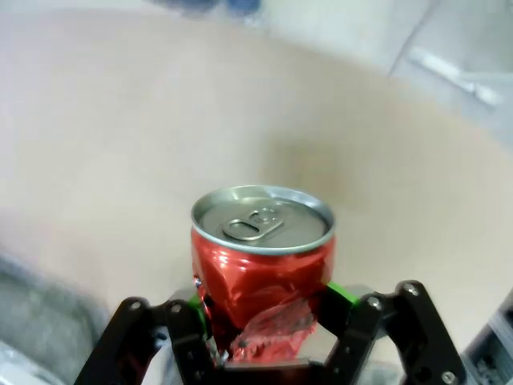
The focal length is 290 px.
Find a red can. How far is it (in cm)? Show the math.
Location: (264, 238)
Edges: (193, 259), (332, 253)
Apparent span = sqrt((332 - 193)**2 + (259 - 253)**2) = 139 px
Real span ~ 5.7 cm
Distance from the camera = focal length * real span / apparent span = 290 * 5.7 / 139 = 11.9 cm
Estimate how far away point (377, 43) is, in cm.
17.5
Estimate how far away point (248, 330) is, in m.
0.110
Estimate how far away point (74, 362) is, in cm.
21.0
